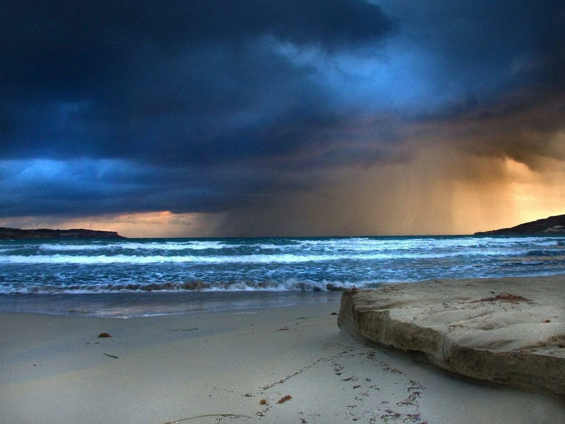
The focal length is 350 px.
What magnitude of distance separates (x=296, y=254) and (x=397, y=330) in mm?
19441

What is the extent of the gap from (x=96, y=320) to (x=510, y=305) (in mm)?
6643

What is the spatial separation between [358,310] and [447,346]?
132 cm

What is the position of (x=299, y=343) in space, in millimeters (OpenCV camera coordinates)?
(201, 1608, 4276)

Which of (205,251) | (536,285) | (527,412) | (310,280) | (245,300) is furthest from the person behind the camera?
(205,251)

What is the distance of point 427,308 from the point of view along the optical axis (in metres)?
3.49

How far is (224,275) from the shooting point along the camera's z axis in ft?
42.1

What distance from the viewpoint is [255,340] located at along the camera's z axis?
15.0 feet

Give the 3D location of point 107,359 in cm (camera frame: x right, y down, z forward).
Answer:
(-203, 172, 401)

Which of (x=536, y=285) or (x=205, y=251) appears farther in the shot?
(x=205, y=251)

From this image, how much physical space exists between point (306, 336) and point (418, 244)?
31.2m

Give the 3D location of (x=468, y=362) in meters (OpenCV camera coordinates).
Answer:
(1.30, 1.06, 2.48)

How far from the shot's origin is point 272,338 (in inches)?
184

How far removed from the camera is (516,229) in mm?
72253

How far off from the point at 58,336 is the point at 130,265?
12.4 meters

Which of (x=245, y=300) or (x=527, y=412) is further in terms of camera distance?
(x=245, y=300)

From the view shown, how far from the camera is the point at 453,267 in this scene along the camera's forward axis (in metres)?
15.1

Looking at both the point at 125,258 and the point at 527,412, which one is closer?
the point at 527,412

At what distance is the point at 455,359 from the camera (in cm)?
257

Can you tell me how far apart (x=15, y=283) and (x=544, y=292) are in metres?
14.3

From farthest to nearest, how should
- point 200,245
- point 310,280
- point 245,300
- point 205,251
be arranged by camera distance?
point 200,245 > point 205,251 > point 310,280 > point 245,300

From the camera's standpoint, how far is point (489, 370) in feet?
7.78

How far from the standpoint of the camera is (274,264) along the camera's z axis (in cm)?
1731
